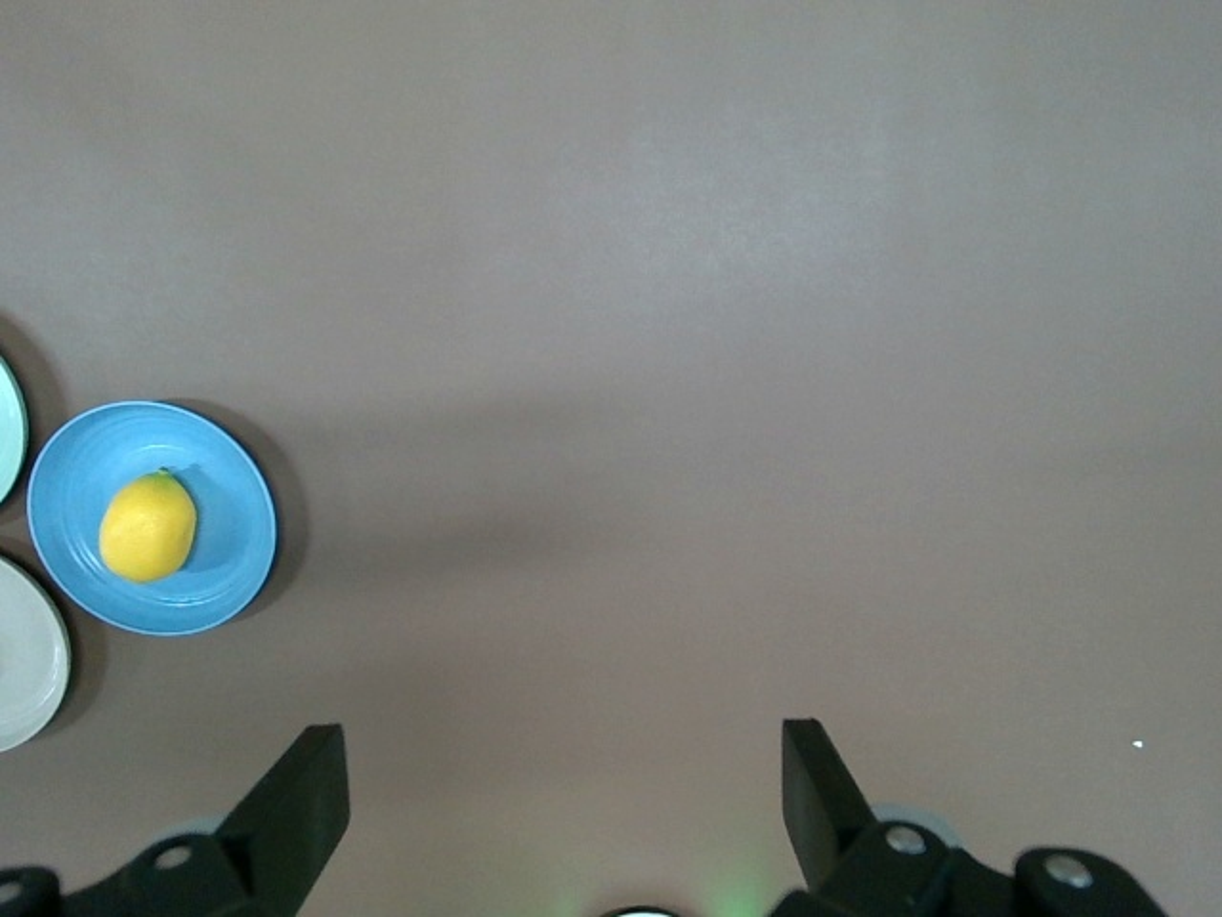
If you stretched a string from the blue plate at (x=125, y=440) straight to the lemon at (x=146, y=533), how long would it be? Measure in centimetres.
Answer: My estimate is 9.1 centimetres.
